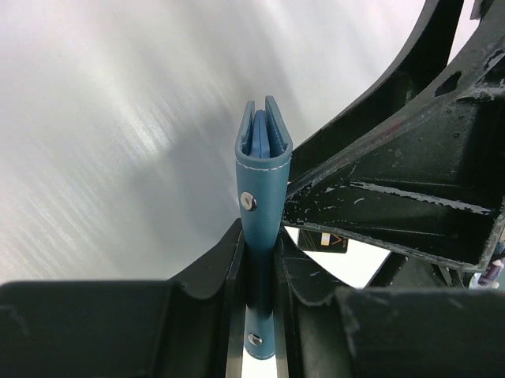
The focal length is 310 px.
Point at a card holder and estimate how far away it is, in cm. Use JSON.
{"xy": [263, 147], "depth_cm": 11.2}
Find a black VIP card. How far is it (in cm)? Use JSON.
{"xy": [311, 240], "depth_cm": 23.5}
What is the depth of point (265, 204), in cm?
9.9
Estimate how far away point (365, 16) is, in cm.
26.9
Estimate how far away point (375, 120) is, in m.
0.16
